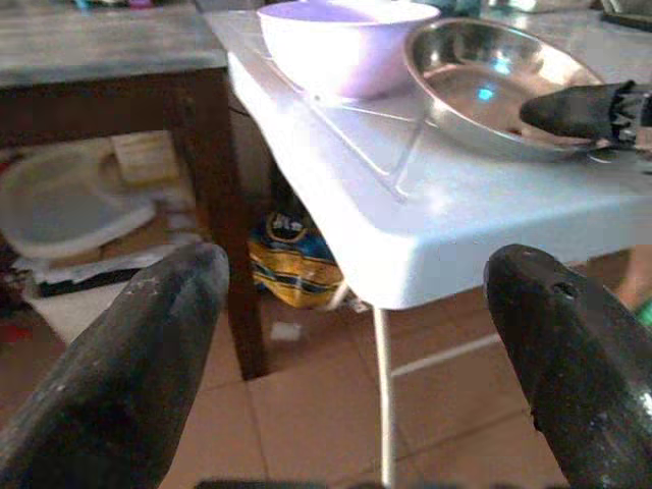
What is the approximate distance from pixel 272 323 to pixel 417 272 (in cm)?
85.0

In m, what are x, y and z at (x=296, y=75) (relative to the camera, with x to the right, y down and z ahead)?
(-0.027, -0.136, 0.332)

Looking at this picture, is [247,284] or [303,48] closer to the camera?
[303,48]

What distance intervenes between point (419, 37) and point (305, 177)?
0.130 m

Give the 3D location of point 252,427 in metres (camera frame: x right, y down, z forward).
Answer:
(-0.157, 0.364, 0.821)

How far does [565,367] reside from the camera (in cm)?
6.7

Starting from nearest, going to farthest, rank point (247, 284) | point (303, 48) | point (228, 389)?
1. point (303, 48)
2. point (247, 284)
3. point (228, 389)

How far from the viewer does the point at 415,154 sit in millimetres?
264

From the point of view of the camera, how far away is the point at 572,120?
9.33 inches

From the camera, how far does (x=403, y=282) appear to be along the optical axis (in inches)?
8.01

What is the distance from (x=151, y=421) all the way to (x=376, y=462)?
32.14 inches

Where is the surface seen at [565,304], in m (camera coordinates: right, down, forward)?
(0.040, 0.010, 0.070)

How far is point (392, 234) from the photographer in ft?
0.652

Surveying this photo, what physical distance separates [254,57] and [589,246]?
1.248 feet

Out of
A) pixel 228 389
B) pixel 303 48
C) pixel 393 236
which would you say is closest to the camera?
pixel 393 236

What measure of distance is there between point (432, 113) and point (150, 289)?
0.733 feet

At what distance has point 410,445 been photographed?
2.617 feet

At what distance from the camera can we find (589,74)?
0.918 ft

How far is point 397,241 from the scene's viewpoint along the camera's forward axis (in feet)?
0.645

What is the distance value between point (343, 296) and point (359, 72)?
58.1 cm

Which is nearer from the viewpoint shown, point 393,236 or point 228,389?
point 393,236

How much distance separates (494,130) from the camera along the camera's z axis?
231mm

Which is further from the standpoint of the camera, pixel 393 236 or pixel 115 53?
pixel 115 53
